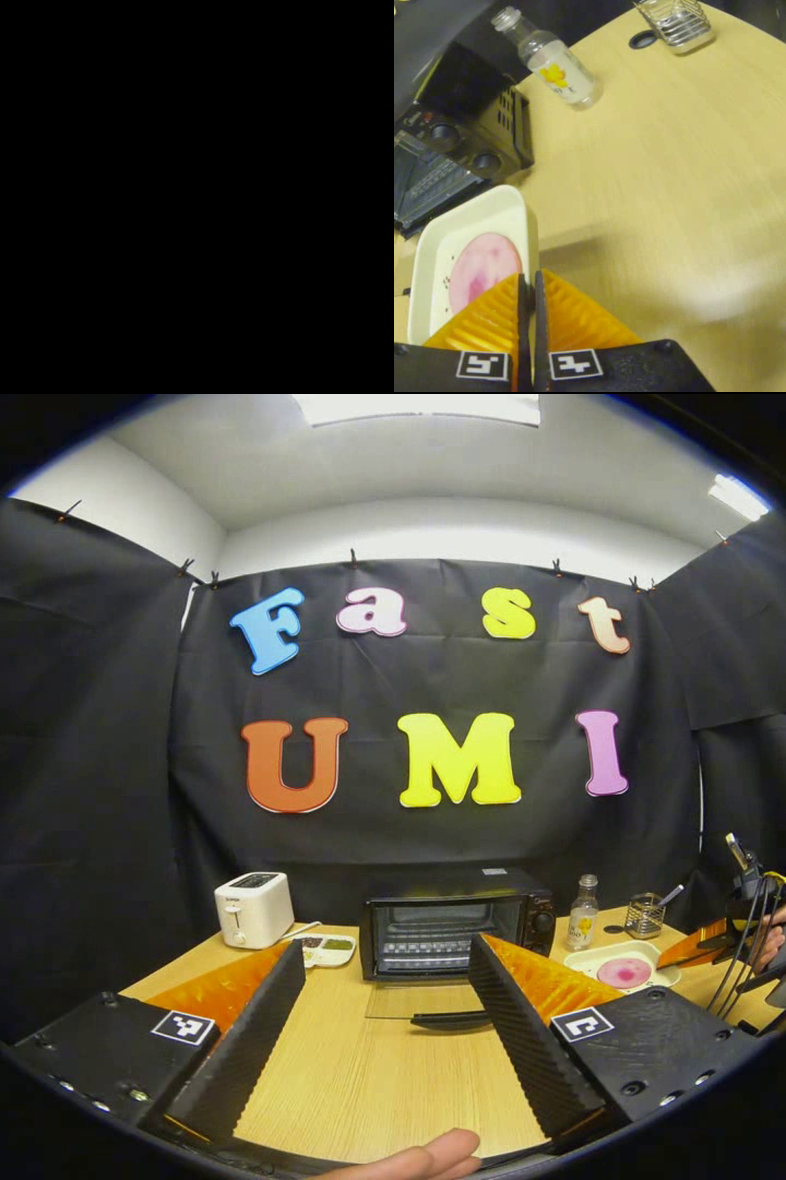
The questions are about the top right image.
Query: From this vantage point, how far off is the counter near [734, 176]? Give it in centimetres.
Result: roughly 23.8cm
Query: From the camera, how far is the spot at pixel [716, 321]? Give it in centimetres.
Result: roughly 18.7cm
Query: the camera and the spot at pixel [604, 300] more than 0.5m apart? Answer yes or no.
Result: no
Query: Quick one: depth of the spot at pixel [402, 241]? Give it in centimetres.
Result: roughly 56.2cm
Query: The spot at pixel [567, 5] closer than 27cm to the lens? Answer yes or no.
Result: no
